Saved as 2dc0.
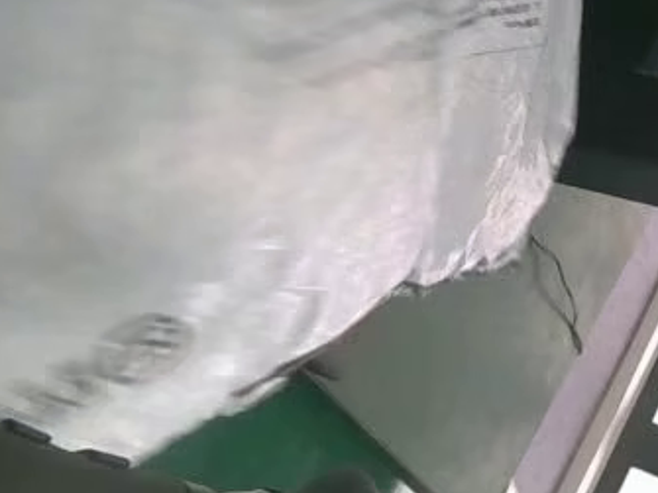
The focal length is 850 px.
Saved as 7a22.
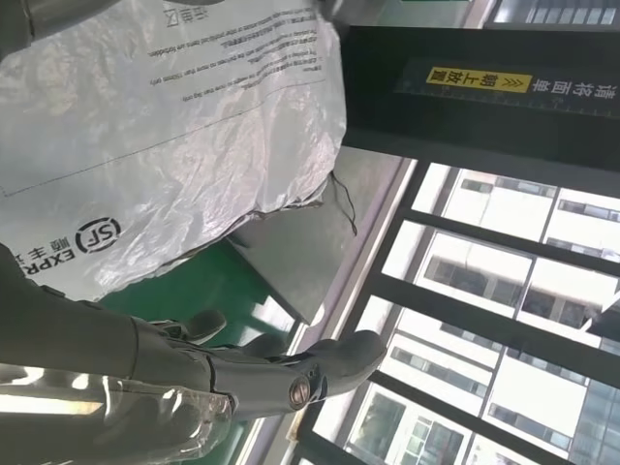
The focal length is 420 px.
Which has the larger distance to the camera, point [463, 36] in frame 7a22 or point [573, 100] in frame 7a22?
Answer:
point [463, 36] in frame 7a22
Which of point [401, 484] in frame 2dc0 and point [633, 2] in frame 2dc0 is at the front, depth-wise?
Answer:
point [633, 2] in frame 2dc0
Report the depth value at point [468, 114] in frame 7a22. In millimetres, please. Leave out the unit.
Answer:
419
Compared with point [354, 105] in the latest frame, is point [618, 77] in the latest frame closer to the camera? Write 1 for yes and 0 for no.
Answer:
1
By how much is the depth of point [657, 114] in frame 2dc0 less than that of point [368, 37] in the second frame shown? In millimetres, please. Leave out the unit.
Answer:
91
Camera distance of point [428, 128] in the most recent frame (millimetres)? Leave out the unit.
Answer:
426
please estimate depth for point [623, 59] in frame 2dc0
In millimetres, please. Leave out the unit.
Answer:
445
